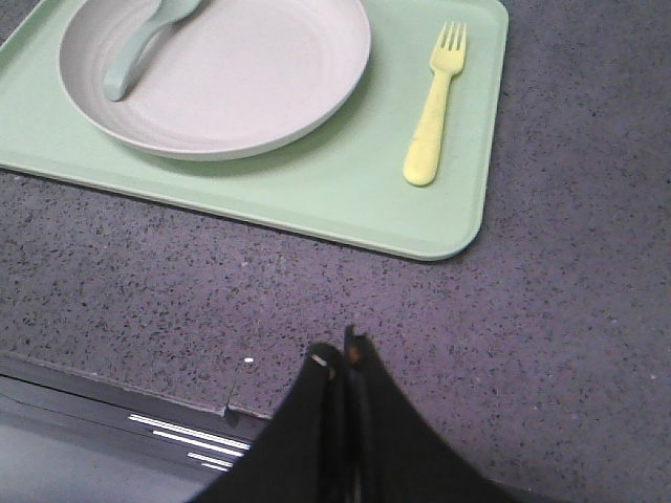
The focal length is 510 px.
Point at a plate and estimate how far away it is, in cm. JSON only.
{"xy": [225, 79], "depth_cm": 39.9}
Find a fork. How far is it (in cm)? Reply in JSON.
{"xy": [432, 104], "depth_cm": 37.9}
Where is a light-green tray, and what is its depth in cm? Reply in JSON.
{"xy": [314, 203], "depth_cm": 34.1}
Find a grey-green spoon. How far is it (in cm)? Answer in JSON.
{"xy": [143, 47], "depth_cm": 39.1}
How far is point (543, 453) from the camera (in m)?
0.263
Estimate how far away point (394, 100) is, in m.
0.390
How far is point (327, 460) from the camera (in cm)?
7.4
